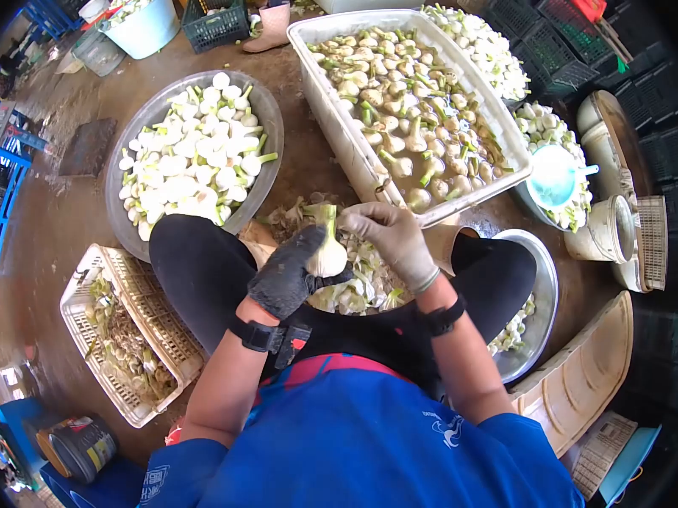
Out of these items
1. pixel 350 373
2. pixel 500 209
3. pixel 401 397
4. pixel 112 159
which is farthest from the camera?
pixel 500 209

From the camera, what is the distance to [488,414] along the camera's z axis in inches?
10.08

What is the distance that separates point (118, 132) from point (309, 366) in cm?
133.4

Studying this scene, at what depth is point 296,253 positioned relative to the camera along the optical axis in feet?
0.972

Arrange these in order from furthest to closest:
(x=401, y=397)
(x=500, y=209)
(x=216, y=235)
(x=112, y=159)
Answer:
(x=500, y=209) → (x=112, y=159) → (x=216, y=235) → (x=401, y=397)

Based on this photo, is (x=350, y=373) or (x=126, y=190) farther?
(x=126, y=190)

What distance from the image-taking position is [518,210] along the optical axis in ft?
3.132

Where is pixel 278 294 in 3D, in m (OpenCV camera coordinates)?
(-0.071, 0.048, 0.300)

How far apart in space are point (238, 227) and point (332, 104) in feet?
1.294

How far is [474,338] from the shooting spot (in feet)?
0.993

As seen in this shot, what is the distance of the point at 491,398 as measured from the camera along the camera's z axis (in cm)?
26.4

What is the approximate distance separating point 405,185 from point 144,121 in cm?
92.9

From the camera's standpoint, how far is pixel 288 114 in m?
0.894

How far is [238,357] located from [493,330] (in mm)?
462

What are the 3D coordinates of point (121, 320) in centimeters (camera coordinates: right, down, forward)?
(-67.1, 19.9, 57.4)

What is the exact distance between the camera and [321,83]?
20.10 inches

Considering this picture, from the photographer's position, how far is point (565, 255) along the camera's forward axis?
39.04 inches

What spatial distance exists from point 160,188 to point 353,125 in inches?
22.97

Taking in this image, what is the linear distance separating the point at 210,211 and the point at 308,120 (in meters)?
0.542

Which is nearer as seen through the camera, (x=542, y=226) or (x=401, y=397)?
(x=401, y=397)

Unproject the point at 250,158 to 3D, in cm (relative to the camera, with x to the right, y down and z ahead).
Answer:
(-24.4, -26.8, 65.9)

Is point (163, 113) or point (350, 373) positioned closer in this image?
point (350, 373)

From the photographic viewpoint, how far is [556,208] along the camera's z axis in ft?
2.490
